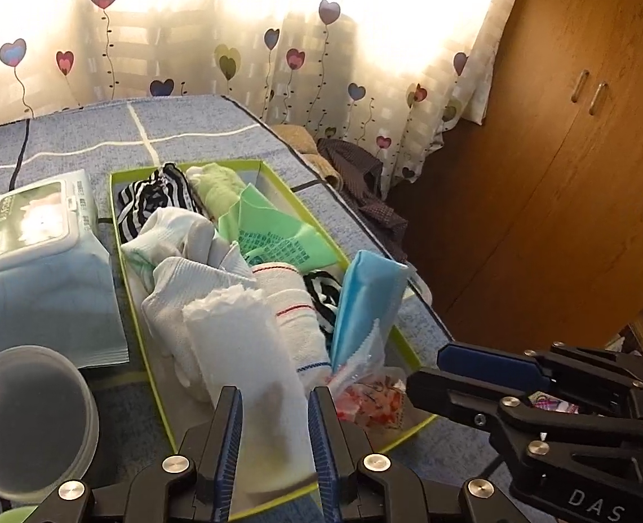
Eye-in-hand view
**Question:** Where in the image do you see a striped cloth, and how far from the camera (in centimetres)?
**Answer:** (149,195), 24.4 cm

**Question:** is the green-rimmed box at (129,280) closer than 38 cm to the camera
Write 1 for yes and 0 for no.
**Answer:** 1

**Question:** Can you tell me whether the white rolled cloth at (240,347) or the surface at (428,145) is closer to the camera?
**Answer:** the white rolled cloth at (240,347)

